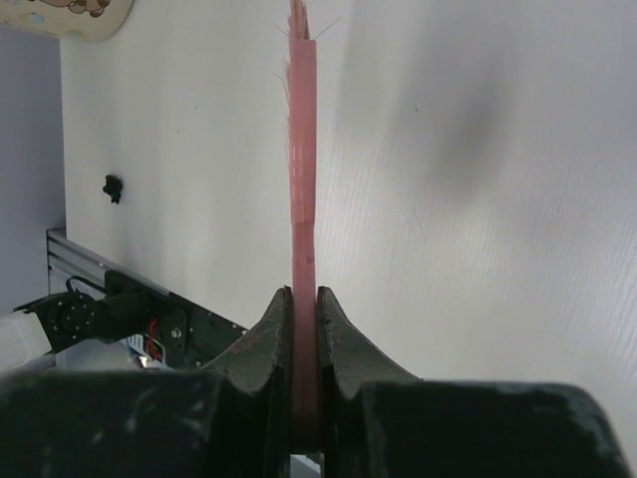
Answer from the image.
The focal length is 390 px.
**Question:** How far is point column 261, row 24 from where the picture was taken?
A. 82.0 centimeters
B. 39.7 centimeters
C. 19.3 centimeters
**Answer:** B.

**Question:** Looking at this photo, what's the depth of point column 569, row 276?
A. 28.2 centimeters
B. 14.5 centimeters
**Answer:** A.

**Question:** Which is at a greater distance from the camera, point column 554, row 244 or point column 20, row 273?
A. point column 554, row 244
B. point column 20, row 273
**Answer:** B.

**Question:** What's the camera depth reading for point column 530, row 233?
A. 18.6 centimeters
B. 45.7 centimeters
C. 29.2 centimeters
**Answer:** C.

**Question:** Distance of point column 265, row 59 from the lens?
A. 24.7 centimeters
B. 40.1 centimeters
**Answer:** B.

